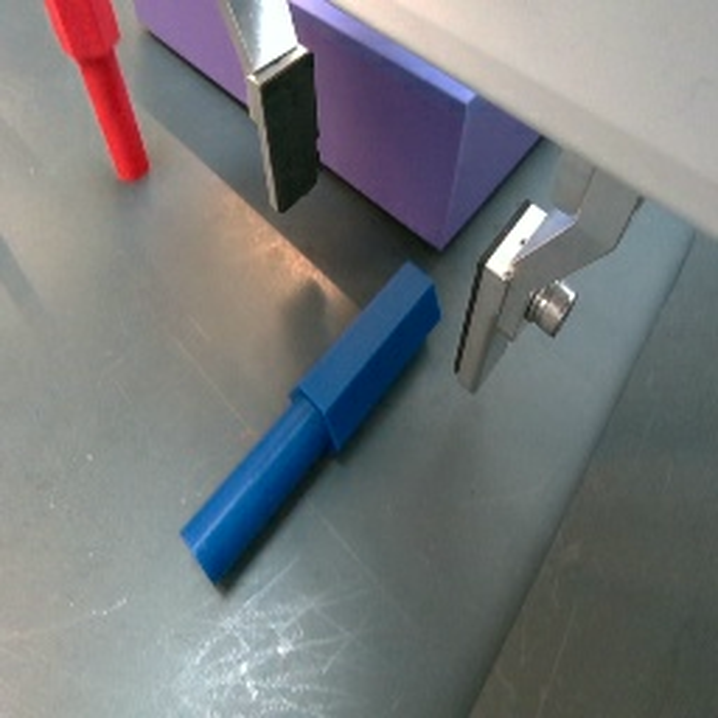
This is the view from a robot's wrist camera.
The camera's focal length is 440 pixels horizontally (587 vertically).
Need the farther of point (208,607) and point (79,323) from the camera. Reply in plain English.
Comparing point (79,323) and point (208,607), the more distant object is point (79,323).
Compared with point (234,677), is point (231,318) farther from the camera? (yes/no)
yes
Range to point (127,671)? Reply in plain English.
Point (127,671) sits 4.5 in from the camera.
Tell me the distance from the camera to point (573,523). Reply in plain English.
The estimated depth of point (573,523) from the camera is 4.9 in.
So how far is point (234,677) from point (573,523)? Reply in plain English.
The vector from point (234,677) to point (573,523) has a length of 3.9 in.
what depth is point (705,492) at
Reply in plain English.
The range from the camera to point (705,492) is 4.2 in.
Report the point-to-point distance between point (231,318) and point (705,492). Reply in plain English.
The vector from point (231,318) to point (705,492) has a length of 6.0 in.
